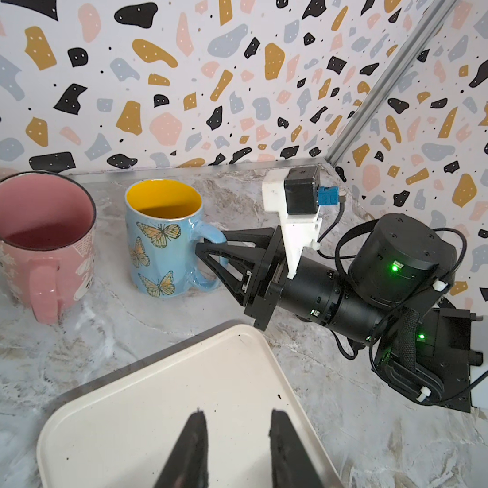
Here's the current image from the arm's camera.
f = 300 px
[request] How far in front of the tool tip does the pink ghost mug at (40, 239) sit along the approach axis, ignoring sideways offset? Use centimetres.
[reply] Around 24.6 cm to go.
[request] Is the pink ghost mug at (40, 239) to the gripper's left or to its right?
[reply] I'd say left.
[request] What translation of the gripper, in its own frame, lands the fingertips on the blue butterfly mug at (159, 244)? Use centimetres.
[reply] Move 8.4 cm left, 4.1 cm down and 23.3 cm forward.
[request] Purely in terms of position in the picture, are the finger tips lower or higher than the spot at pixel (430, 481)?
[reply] The finger tips are higher in the picture.
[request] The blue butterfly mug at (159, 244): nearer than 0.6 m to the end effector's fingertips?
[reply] yes
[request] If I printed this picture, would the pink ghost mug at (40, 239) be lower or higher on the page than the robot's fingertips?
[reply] In the picture, the pink ghost mug at (40, 239) appears higher than the robot's fingertips.
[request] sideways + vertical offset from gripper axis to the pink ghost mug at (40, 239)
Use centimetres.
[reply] To line the gripper up with the pink ghost mug at (40, 239) in its own frame, it should move 21.8 cm left and 3.9 cm down.
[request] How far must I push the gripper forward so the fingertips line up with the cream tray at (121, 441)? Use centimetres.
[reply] 13.2 cm.
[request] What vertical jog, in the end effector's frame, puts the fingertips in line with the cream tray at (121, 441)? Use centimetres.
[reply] The TCP, moving up or down in the gripper's frame to center on the cream tray at (121, 441), needs to go 19.8 cm down.
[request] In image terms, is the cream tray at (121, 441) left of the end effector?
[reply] yes
